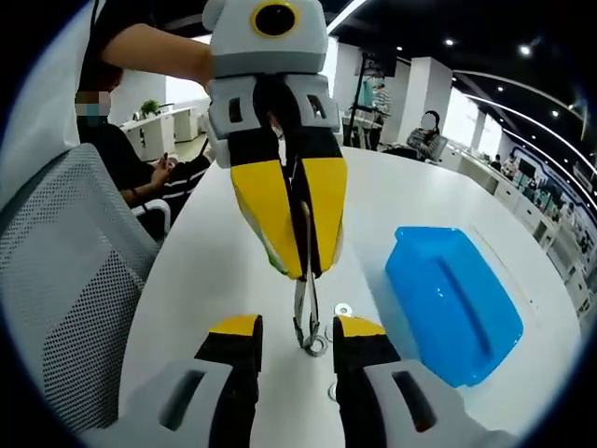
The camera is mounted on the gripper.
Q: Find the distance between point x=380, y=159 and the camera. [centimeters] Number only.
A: 58.0
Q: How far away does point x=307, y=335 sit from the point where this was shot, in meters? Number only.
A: 0.140
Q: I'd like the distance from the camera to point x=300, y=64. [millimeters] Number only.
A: 98
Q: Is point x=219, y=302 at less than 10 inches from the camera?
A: yes
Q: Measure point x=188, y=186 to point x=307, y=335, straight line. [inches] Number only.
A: 28.7
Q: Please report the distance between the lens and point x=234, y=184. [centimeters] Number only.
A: 7.3
